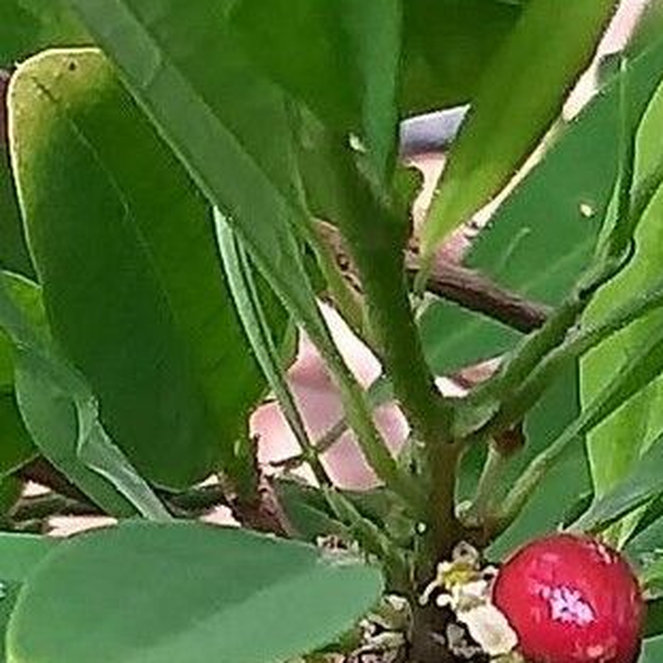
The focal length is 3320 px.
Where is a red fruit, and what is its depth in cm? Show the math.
Position in the image: (572, 606)
Opposite edges: (512, 555), (636, 659)
Span in the image = √((636 - 512)² + (659 - 555)²) = 162 px
Actual span ≈ 1.0 cm
Distance from the camera = focal length · actual span / span in the image = 3320 · 1.0 / 162 = 20.5 cm
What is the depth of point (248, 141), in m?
0.187
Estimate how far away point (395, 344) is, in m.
0.204
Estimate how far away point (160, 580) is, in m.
0.180
